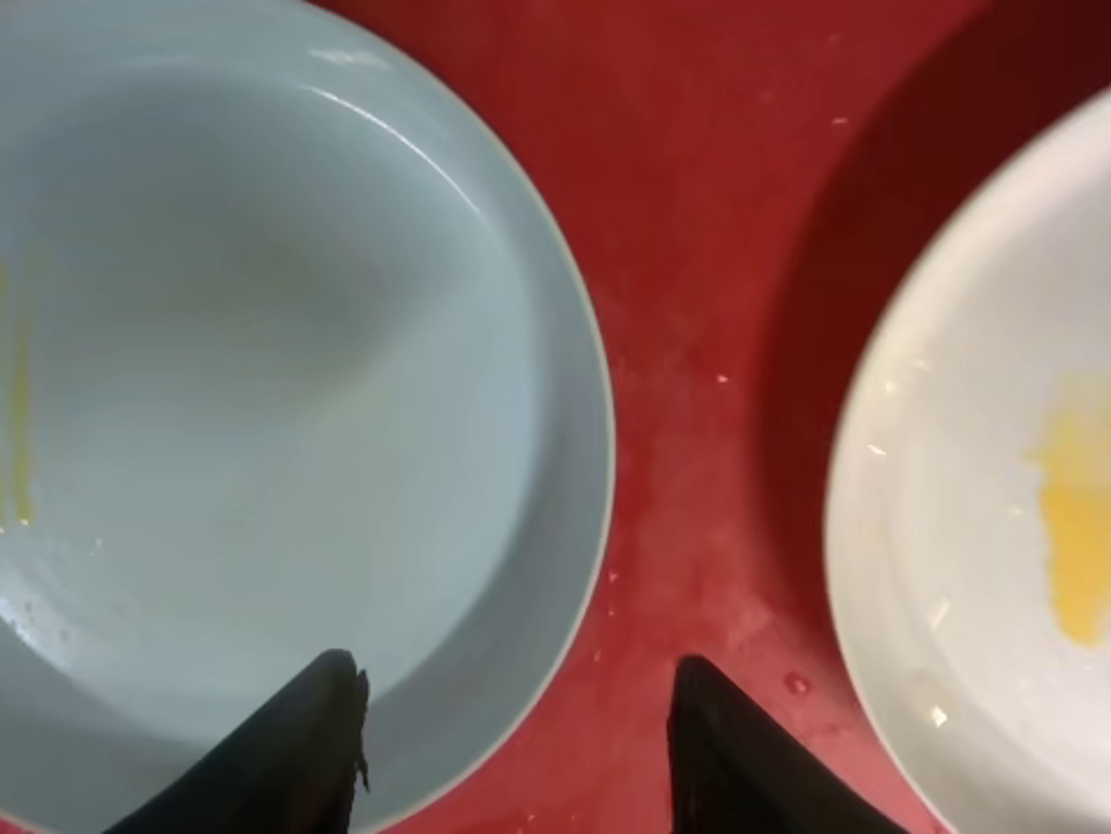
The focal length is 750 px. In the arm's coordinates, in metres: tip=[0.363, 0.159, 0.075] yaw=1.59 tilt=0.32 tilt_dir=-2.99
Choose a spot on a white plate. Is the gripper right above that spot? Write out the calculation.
White plate: pixel (1084, 279)
Going straight down, the gripper lands at: (525, 531)
Gap right in the image ≈ 0.114 m
Gap up in the image ≈ 0.057 m
Image right, in the arm's axes = (cos(yaw), sin(yaw)) = (cos(1.59), sin(1.59)) = (-0.019, 1.000)
Image up, in the arm's axes = (-sin(yaw), cos(yaw)) = (-1.000, -0.019)
Move = gap right · image right + gap up · image up = 0.114 · (-0.019, 1.000) + 0.057 · (-1.000, -0.019) = (-0.059, 0.113) m
Target = tip + move = (0.363, 0.159) + (-0.059, 0.113) = (0.304, 0.272) m
Length of the move = √((-0.059)² + 0.113²) = 0.127 m
Lined up (within 0.02 m)? 0.127 ≥ 0.02, so no
